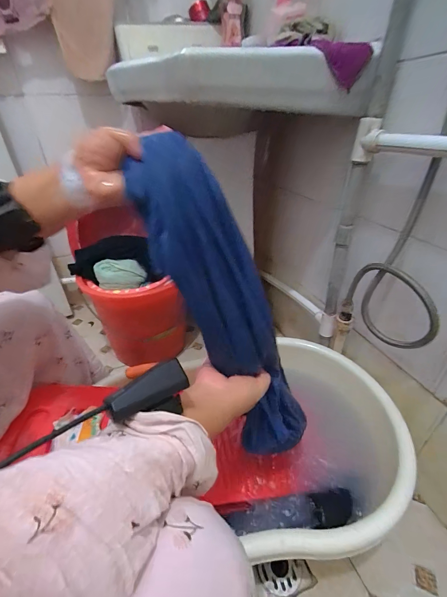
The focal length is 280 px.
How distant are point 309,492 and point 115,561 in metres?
0.44

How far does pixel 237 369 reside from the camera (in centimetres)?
34.8

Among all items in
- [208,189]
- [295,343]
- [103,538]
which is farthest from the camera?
[295,343]

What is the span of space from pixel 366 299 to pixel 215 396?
39.3 cm

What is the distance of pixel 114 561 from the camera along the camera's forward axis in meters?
0.16

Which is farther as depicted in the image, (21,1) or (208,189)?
(21,1)

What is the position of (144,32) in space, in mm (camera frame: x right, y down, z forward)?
(-201, -680, 711)

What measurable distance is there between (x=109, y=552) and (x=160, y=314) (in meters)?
0.61

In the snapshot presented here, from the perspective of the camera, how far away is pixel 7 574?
0.13 metres

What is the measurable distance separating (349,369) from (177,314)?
1.434 feet

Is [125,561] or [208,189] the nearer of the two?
[125,561]

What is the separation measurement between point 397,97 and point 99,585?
70.6cm

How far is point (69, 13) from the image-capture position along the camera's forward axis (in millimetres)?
708

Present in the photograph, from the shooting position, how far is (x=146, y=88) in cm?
47.2

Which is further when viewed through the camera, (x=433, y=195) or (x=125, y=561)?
(x=433, y=195)

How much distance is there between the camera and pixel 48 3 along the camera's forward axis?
0.67 metres

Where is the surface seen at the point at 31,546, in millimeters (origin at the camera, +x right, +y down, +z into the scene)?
(-97, 126, 141)

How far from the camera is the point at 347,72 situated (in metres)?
0.50

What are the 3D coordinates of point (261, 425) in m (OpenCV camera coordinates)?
(0.056, 0.188, 0.411)

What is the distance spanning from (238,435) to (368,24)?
1.05 meters

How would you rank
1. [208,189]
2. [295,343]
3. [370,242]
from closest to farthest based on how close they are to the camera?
[208,189]
[370,242]
[295,343]

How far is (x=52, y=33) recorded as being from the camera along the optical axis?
0.73 m

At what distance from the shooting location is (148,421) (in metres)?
0.22
